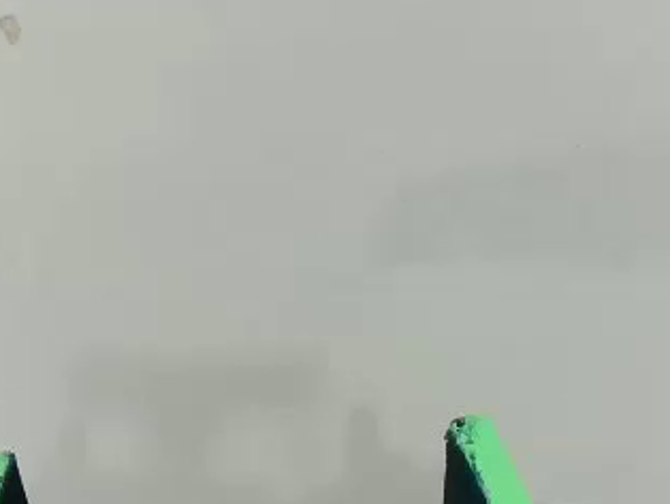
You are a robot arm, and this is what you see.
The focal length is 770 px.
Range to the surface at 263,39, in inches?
Around 10.2 inches.
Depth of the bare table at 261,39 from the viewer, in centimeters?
I'd say 25.8 centimeters.
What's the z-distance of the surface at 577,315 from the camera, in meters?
The depth is 0.246 meters.
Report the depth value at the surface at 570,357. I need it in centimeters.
24.5 centimeters, roughly.
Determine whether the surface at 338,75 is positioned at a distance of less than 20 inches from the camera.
yes
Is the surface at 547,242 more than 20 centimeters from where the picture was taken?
yes
